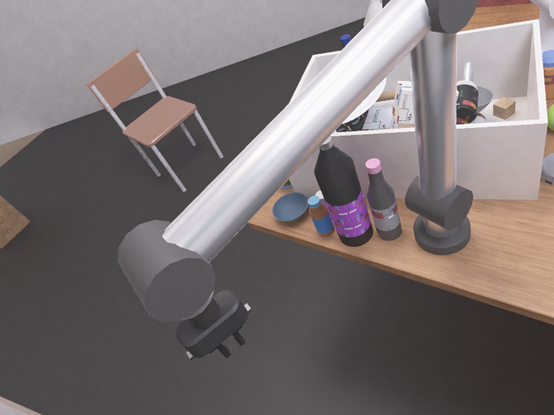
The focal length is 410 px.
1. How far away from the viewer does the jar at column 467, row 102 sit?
approximately 95.4 centimeters
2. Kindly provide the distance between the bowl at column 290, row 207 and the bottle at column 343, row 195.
approximately 31.5 centimeters
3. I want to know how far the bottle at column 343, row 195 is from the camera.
approximately 89.8 centimeters
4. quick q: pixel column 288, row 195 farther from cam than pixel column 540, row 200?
yes
